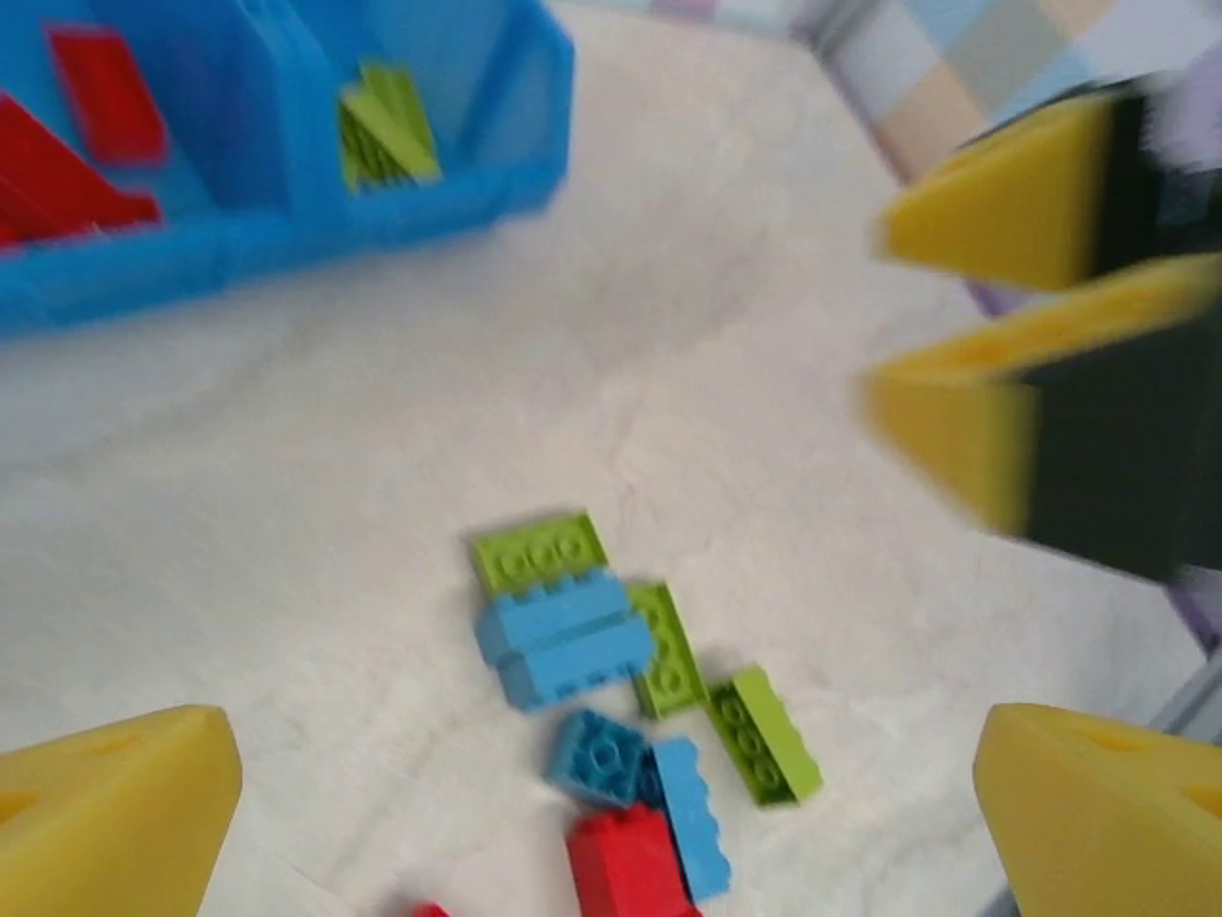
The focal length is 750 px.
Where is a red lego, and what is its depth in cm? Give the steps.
Location: (621, 854)
Edges: (576, 880), (675, 859)
Span in the image = √((675 - 576)² + (880 - 859)²) = 101 px
Real span ≈ 4.1 cm
Distance = focal length · real span / span in the image = 750 · 4.1 / 101 = 30.4 cm
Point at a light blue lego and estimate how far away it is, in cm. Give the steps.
Location: (520, 621)
Edges: (477, 639), (619, 583)
Span in the image = √((619 - 477)² + (639 - 583)²) = 153 px
Real span ≈ 6.9 cm
Distance = focal length · real span / span in the image = 750 · 6.9 / 153 = 33.8 cm
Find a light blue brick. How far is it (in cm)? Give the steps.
Location: (545, 677)
Edges: (504, 690), (651, 638)
Span in the image = √((651 - 504)² + (690 - 638)²) = 156 px
Real span ≈ 7.0 cm
Distance = focal length · real span / span in the image = 750 · 7.0 / 156 = 33.7 cm
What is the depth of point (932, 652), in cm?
47.2
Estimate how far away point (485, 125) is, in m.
0.440
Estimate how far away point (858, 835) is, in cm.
38.5
